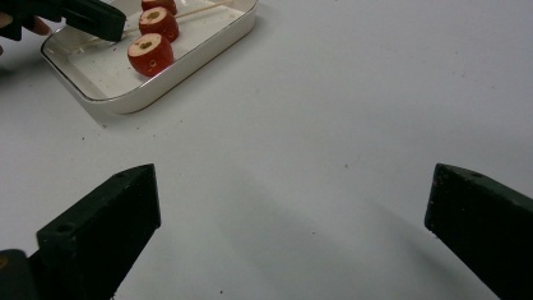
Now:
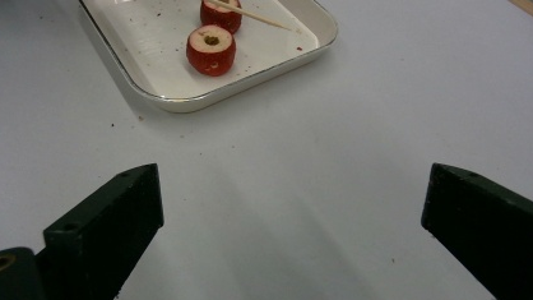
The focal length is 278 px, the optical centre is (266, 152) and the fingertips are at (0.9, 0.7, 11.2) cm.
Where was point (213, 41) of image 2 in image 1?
[147, 45]
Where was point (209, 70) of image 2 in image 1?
[152, 70]
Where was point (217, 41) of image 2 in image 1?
[150, 44]
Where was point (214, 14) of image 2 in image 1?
[149, 27]
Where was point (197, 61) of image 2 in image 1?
[138, 66]
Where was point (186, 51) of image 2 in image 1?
[130, 62]
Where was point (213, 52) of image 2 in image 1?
[147, 53]
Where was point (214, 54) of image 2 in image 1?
[148, 53]
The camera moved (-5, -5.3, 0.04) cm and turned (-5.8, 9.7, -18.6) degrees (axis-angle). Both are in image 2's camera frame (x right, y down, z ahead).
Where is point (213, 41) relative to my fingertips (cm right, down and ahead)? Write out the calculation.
In image 1: (147, 45)
Lens distortion: small
Corrected for the turn = (147, 45) rotated by (5.8, -9.7, 18.6) degrees = (132, -45)
Shift in y = -45 - 41 = -86 px
Pixels from centre = -45 - 152 = -197 px
Depth = (focal length * move down - pixels from centre * move ahead) / shift = (278 * (-5.3) - (-197) * 0.04) / (-86) = (-1473.4 - (-7.88)) / (-86) = -1465.52 / (-86) = 17.0 cm
Right of the camera = (x - centre x) * depth / focal length = (213 - 266) * 17.0 / 278 = -3.2 cm
Down from the camera = (y - centre y) * depth / focal length = (41 - 152) * 17.0 / 278 = -6.8 cm
From the fingertips = (right, down, depth) - fingertips = (-3.2, -6.8, 17.0) - (0.9, 0.7, 11.2) = (-4.1, -7.5, 5.8) cm
Between the fingers? no
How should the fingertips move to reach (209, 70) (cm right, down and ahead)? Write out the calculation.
In image 1: (152, 70)
Lens distortion: small
Corrected for the turn = (152, 70) rotated by (5.8, -9.7, 18.6) degrees = (129, -15)
Shift in y = -15 - 70 = -85 px
Pixels from centre = -15 - 152 = -167 px
Depth = (focal length * move down - pixels from centre * move ahead) / shift = (278 * (-5.3) - (-167) * 0.04) / (-85) = (-1473.4 - (-6.68)) / (-85) = -1466.72 / (-85) = 17.3 cm
Right of the camera = (x - centre x) * depth / focal length = (209 - 266) * 17.3 / 278 = -3.5 cm
Down from the camera = (y - centre y) * depth / focal length = (70 - 152) * 17.3 / 278 = -5.1 cm
From the fingertips = (right, down, depth) - fingertips = (-3.5, -5.1, 17.3) - (0.9, 0.7, 11.2) = (-4.4, -5.8, 6.1) cm
Between the fingers? no
